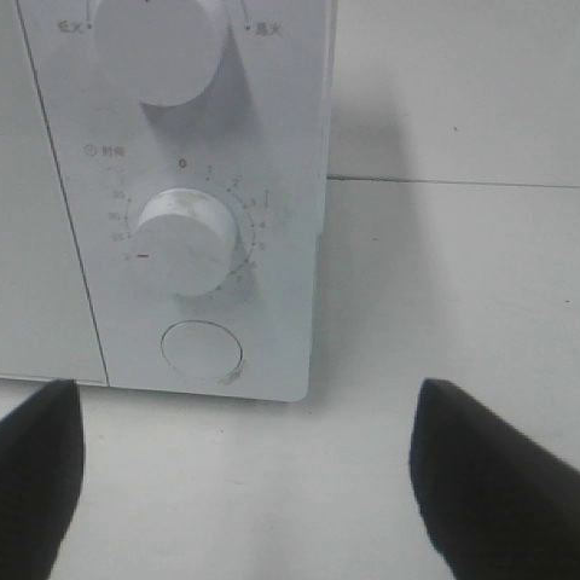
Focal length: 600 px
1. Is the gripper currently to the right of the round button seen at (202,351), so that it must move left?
Yes
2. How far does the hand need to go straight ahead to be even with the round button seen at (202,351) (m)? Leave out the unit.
0.13
